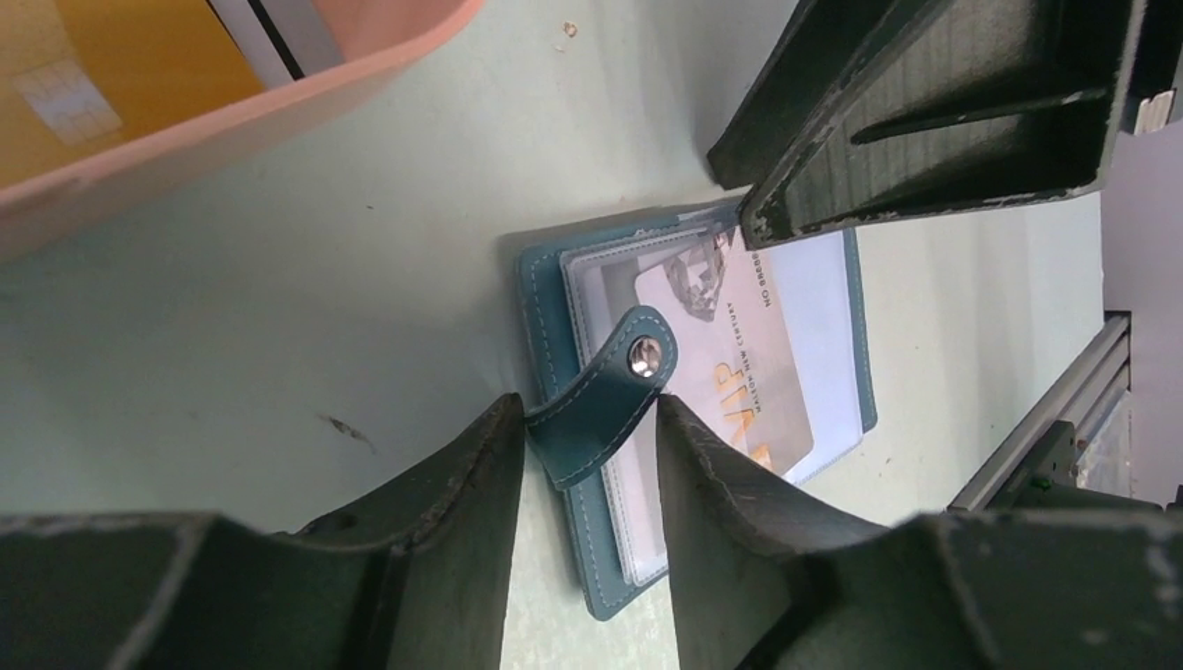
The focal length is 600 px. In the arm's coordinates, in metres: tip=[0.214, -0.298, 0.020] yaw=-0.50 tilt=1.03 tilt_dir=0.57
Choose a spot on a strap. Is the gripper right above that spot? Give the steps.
Strap: at (615, 384)
Spot straight below the gripper: (588, 408)
Error right in the image ≈ -0.002 m
Error up in the image ≈ 0.007 m
Image right, in the arm's axes = (cos(yaw), sin(yaw)) = (cos(-0.50), sin(-0.50)) = (0.878, -0.479)
Image up, in the arm's axes = (-sin(yaw), cos(yaw)) = (0.479, 0.878)
Move = error right * image right + error up * image up = -0.002 * (0.878, -0.479) + 0.007 * (0.479, 0.878) = (0.002, 0.007) m
New position = tip + move = (0.214, -0.298) + (0.002, 0.007) = (0.216, -0.291) m
Distance to move = sqrt(0.002^2 + 0.007^2) = 0.007 m
Lined up (within 0.02 m)? 0.007 < 0.02, so yes
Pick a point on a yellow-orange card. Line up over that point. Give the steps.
Yellow-orange card: at (141, 57)
Spot straight below the gripper: (588, 408)
Error right in the image ≈ -0.088 m
Error up in the image ≈ 0.065 m
Image right, in the arm's axes = (cos(yaw), sin(yaw)) = (cos(-0.50), sin(-0.50)) = (0.878, -0.479)
Image up, in the arm's axes = (-sin(yaw), cos(yaw)) = (0.479, 0.878)
Move = error right * image right + error up * image up = -0.088 * (0.878, -0.479) + 0.065 * (0.479, 0.878) = (-0.046, 0.099) m
New position = tip + move = (0.214, -0.298) + (-0.046, 0.099) = (0.168, -0.199) m
Distance to move = sqrt((-0.046)^2 + 0.099^2) = 0.109 m
Lined up before the move (within 0.02 m)? 0.109 >= 0.02, so no
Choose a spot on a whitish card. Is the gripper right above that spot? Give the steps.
Whitish card: at (755, 378)
Spot straight below the gripper: (588, 408)
Error right in the image ≈ 0.070 m
Error up in the image ≈ 0.003 m
Image right, in the arm's axes = (cos(yaw), sin(yaw)) = (cos(-0.50), sin(-0.50)) = (0.878, -0.479)
Image up, in the arm's axes = (-sin(yaw), cos(yaw)) = (0.479, 0.878)
Move = error right * image right + error up * image up = 0.070 * (0.878, -0.479) + 0.003 * (0.479, 0.878) = (0.063, -0.031) m
New position = tip + move = (0.214, -0.298) + (0.063, -0.031) = (0.277, -0.329) m
Distance to move = sqrt(0.063^2 + (-0.031)^2) = 0.070 m
Lined up (within 0.02 m)? 0.070 >= 0.02, so no
